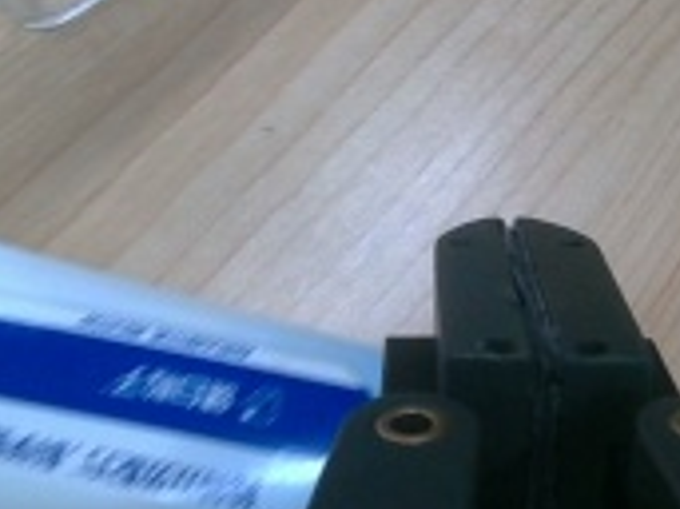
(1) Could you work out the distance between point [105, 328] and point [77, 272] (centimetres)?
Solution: About 1.6 cm.
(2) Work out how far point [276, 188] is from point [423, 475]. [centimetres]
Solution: About 9.6 cm.
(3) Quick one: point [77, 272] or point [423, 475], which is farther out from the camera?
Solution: Point [77, 272].
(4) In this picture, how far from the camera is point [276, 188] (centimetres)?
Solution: About 15.8 cm.
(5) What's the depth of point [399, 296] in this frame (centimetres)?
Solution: About 14.8 cm.
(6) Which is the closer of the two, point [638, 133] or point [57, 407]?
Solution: Point [57, 407].
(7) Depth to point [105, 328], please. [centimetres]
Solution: About 11.9 cm.
